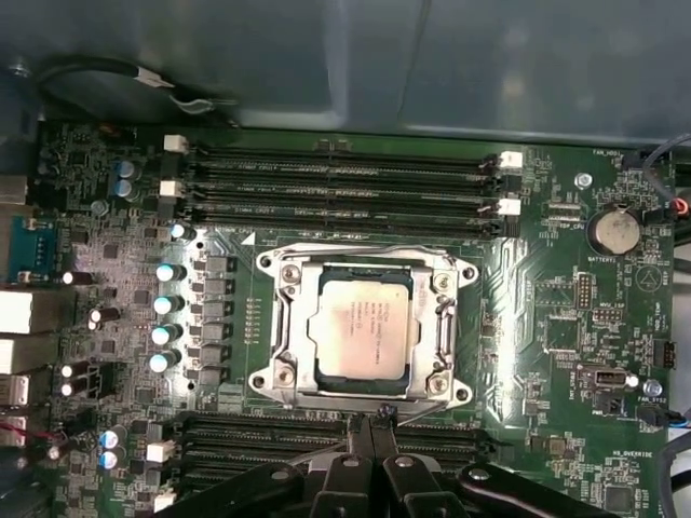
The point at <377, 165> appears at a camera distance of 7.9 in.
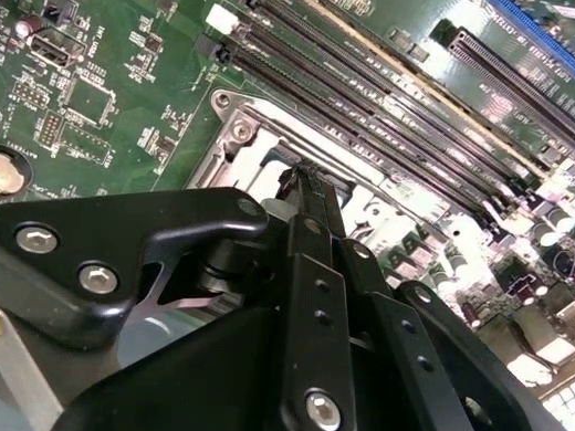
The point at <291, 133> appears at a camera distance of 7.2 in.
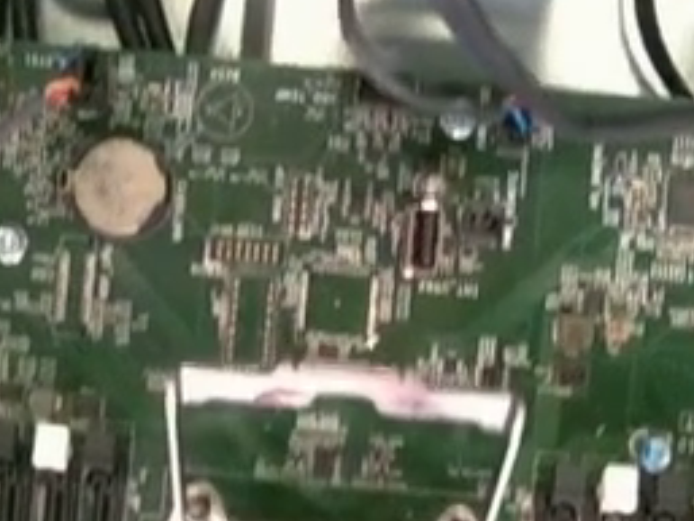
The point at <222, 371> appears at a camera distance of 9.0 in.
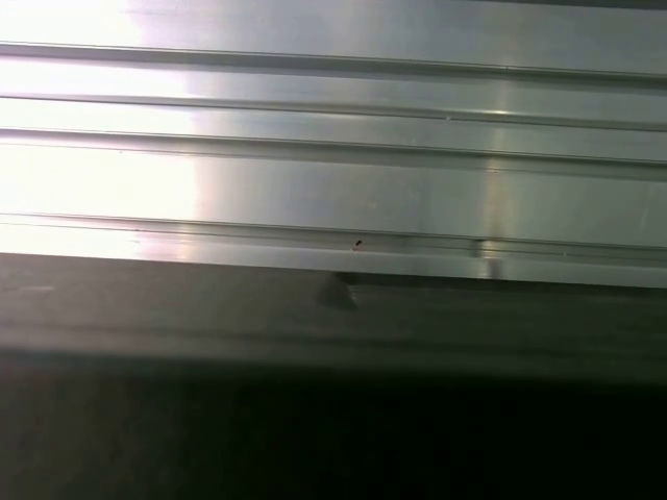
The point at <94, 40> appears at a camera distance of 7.4 in.
